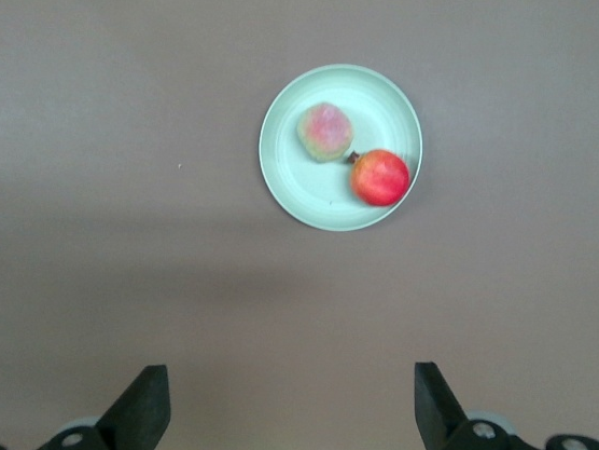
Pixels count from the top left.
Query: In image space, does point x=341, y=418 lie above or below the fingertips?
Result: below
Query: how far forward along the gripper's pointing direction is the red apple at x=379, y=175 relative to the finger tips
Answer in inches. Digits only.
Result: 15.0
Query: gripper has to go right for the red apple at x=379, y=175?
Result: yep
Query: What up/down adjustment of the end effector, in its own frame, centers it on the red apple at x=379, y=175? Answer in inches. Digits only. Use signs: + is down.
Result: -2.9
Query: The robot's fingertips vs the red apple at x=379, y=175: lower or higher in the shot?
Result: lower
